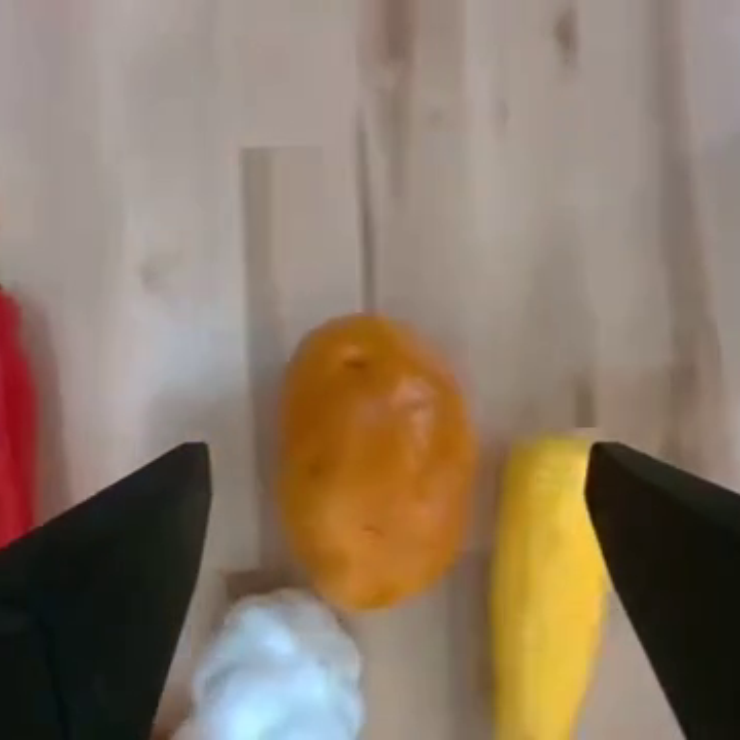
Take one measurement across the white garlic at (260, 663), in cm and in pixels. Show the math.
Physical span ≈ 5.3 cm
Edges: (202, 663), (362, 663)
Span in the image = 362 - 202 = 160 px
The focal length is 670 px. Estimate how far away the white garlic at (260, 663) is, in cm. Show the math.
Distance from the camera = focal length * physical span / span in the image = 670 * 5.3 / 160 = 22.2 cm
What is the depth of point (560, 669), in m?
0.226
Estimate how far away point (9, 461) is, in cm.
21.0
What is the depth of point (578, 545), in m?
0.224
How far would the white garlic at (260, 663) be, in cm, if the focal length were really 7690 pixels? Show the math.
Distance from the camera = focal length * physical span / span in the image = 7690 * 5.3 / 160 = 254.7 cm
